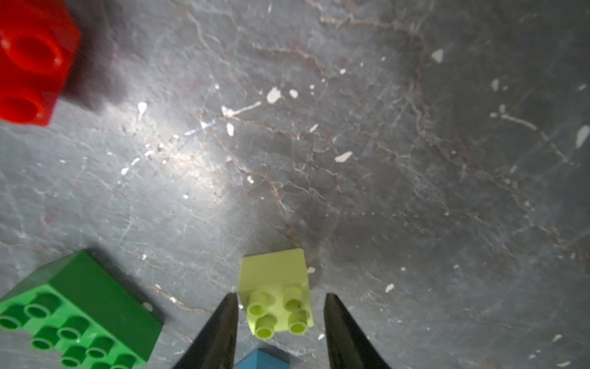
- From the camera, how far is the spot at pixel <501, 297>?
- Approx. 13.1 cm
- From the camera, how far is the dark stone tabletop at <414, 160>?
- Approx. 8.8 cm
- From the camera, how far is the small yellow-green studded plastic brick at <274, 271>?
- Approx. 9.7 cm
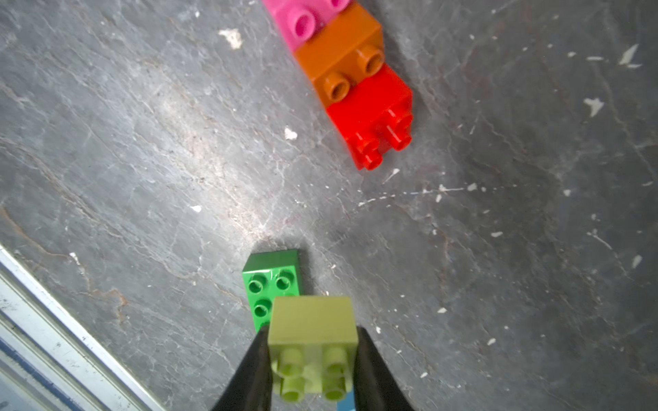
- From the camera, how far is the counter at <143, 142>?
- Approx. 13.1 cm
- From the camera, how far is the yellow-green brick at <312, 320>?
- Approx. 8.7 cm
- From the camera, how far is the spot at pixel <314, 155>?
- Approx. 13.4 cm
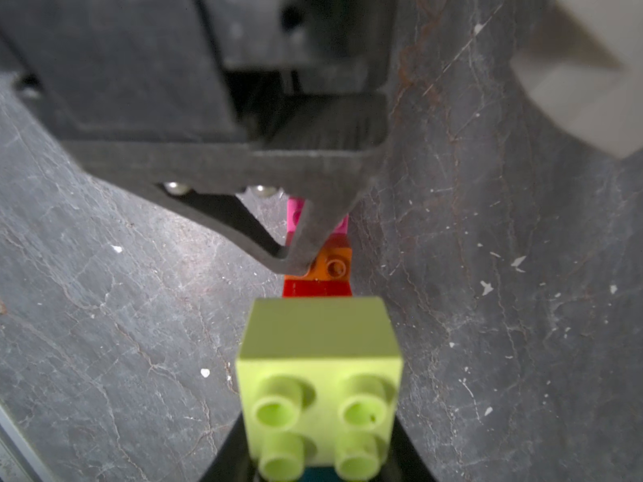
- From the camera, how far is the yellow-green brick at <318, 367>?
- Approx. 5.9 cm
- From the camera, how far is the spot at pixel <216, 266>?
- Approx. 16.7 cm
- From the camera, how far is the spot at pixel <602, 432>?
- Approx. 23.4 cm
